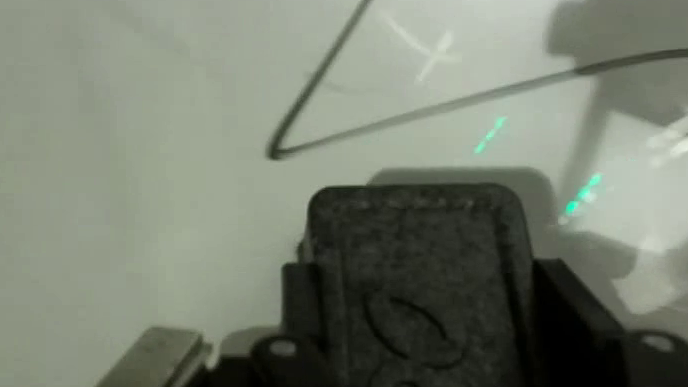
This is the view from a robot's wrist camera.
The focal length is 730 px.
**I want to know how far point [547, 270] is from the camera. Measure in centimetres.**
The estimated depth of point [547, 270] from the camera is 16.0 centimetres.

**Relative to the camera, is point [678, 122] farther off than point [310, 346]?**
Yes

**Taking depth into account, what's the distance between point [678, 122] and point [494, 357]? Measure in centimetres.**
The distance from point [678, 122] to point [494, 357] is 12.1 centimetres.

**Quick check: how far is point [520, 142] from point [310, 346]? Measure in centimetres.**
Point [520, 142] and point [310, 346] sit about 12.8 centimetres from each other.

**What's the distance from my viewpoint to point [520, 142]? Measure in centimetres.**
In camera coordinates, point [520, 142] has a depth of 22.9 centimetres.

